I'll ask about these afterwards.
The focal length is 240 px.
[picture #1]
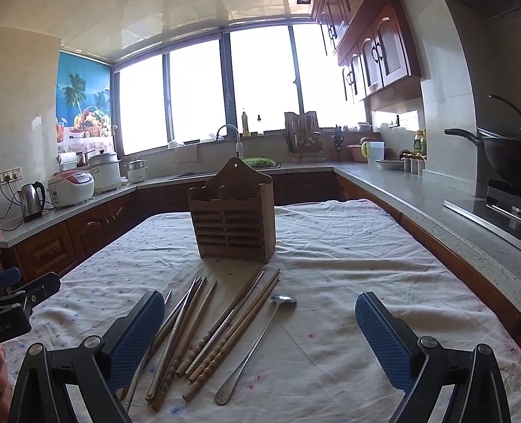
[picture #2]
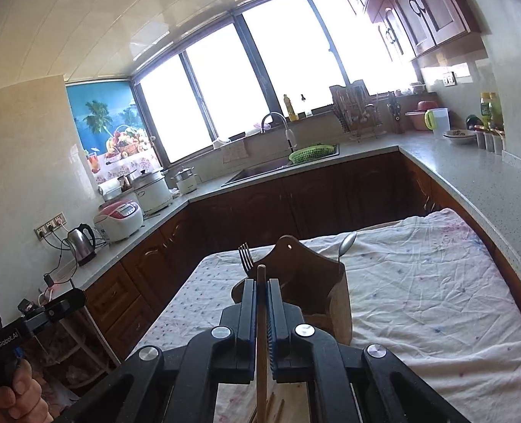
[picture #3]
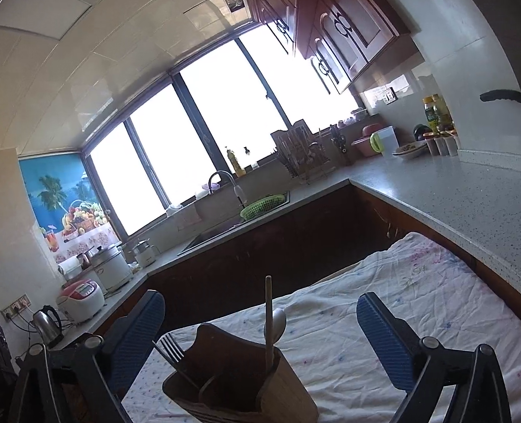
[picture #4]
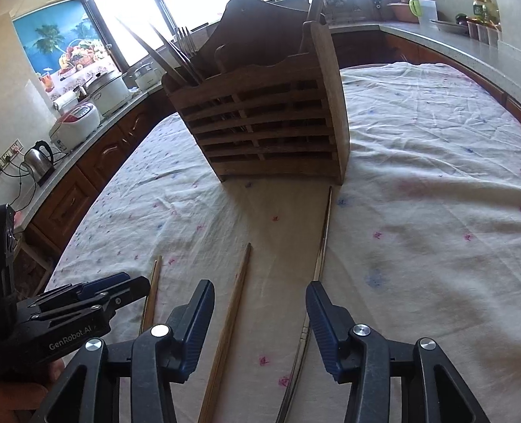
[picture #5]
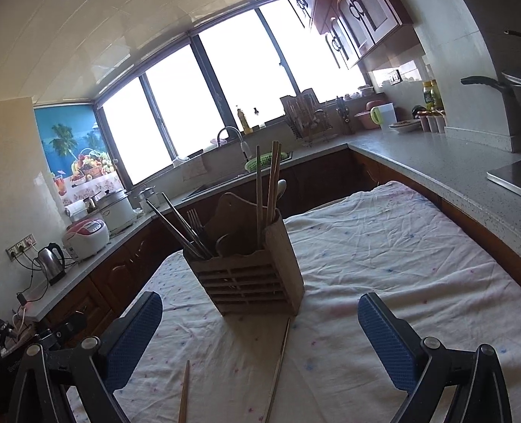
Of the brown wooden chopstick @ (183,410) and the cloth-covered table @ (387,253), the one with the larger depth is the cloth-covered table.
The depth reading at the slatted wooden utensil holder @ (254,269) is 31cm.
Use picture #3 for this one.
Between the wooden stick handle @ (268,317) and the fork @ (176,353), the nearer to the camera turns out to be the wooden stick handle.
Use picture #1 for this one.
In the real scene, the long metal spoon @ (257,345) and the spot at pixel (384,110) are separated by 200cm, point to point.
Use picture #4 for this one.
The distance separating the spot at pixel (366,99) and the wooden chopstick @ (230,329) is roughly 34cm.
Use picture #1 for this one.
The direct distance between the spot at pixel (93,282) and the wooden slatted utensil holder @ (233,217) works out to 31cm.
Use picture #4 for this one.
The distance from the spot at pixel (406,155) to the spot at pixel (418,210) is 7cm.
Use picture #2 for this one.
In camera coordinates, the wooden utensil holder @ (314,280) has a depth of 30cm.
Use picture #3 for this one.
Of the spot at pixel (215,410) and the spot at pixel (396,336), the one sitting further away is the spot at pixel (215,410).
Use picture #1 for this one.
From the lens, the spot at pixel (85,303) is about 29cm away.
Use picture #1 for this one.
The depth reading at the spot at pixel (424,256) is 35cm.
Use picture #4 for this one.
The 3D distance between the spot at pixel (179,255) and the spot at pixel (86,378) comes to 17cm.
